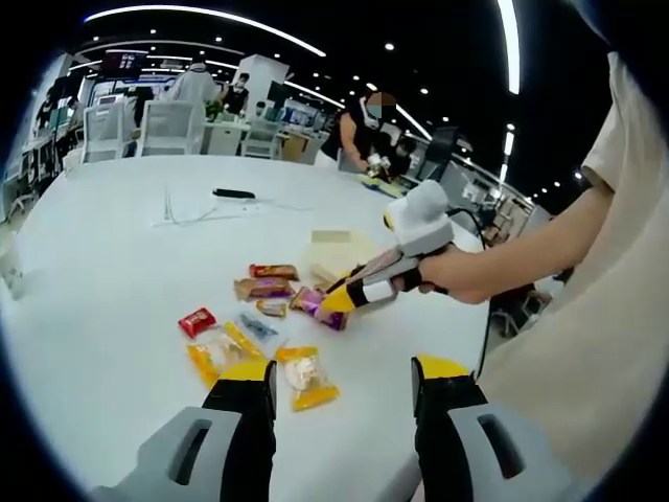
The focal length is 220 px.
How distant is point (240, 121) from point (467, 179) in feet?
16.609

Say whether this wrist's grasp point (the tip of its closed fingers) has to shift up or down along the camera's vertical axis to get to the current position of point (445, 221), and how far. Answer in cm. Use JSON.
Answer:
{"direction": "up", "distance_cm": 8.9}

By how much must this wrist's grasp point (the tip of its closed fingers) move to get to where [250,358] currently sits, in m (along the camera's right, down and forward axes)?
(-0.092, 0.057, 0.080)

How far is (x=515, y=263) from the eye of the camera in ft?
0.631

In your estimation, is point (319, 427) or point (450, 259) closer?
point (319, 427)

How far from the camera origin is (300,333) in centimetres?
27.6

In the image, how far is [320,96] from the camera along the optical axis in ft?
14.589

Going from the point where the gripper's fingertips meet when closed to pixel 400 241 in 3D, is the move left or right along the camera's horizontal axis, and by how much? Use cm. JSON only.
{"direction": "right", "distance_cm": 7.1}

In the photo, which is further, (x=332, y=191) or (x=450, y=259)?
(x=332, y=191)

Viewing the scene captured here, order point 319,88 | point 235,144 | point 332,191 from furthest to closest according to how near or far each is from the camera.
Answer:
1. point 319,88
2. point 235,144
3. point 332,191

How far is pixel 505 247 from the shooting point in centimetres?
20.6

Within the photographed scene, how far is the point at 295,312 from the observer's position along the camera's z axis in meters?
0.304

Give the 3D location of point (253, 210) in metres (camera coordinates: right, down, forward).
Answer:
(-0.213, -0.114, 0.513)

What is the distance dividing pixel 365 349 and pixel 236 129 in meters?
2.836

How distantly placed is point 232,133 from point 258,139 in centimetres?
44.5

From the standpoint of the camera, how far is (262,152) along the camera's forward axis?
2713 mm

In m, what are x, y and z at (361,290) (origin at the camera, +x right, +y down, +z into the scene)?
(0.025, 0.039, 0.258)

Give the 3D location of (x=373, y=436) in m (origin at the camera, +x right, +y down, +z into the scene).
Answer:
(0.037, 0.196, 0.181)

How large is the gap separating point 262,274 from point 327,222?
0.327 meters

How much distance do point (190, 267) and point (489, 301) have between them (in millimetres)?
799

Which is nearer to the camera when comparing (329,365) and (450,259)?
(450,259)

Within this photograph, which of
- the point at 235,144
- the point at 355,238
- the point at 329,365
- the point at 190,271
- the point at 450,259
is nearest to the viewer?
the point at 450,259

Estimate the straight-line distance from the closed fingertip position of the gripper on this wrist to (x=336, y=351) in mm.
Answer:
164

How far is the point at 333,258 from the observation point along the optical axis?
0.455m

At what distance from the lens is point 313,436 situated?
165 mm

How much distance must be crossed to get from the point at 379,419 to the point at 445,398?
19.3 cm

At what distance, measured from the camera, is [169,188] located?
0.444 meters
